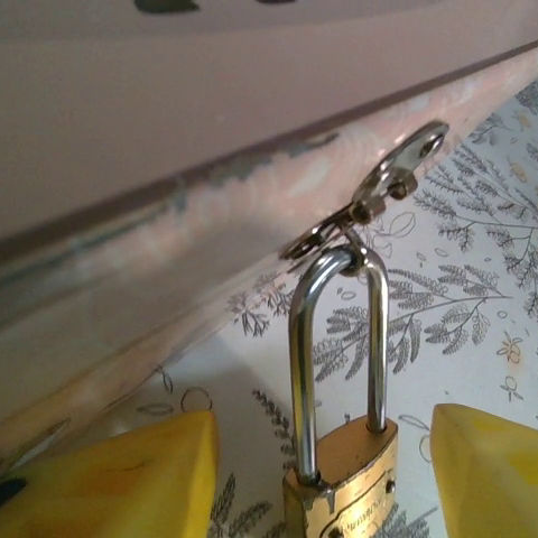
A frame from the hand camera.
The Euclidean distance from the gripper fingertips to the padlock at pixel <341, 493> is 13 millimetres.
